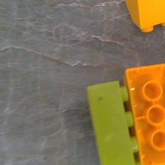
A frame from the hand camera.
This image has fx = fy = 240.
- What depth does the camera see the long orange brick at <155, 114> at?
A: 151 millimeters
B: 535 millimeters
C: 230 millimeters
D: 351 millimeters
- A
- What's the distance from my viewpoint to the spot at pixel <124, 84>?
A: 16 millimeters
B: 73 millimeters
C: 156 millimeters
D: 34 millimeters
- C
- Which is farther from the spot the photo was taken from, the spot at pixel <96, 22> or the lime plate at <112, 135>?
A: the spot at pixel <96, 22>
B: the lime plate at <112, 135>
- A
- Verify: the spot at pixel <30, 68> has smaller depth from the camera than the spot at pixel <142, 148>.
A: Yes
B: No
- B
